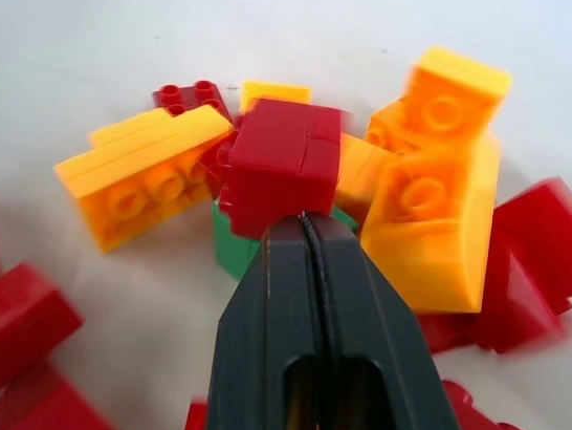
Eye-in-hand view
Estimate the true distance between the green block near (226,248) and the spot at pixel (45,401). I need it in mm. About 63 mm
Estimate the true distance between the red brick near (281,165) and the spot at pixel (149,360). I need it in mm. About 70 mm
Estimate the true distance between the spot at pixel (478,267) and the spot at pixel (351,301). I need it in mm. About 65 mm
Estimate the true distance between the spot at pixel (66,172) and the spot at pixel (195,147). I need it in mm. About 42 mm
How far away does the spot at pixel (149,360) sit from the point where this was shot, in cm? About 12.2 cm
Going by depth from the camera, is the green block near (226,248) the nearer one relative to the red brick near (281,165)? No
